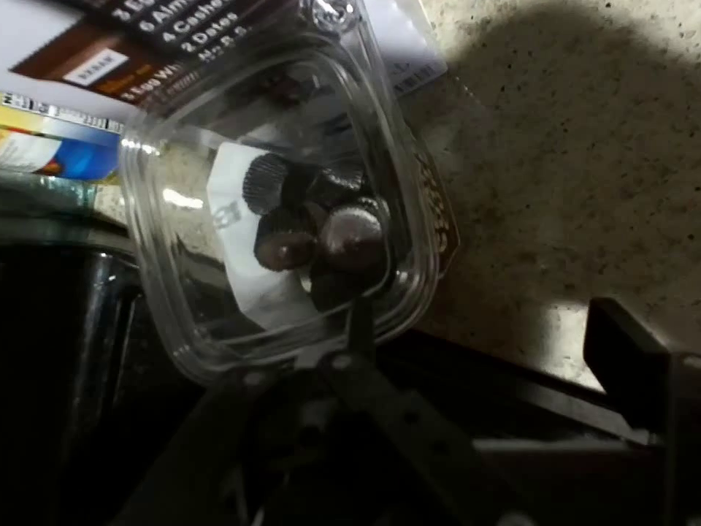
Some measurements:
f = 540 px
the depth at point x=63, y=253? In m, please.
0.320 meters.
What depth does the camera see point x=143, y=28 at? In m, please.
0.181 meters.
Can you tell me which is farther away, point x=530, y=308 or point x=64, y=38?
Point x=530, y=308.
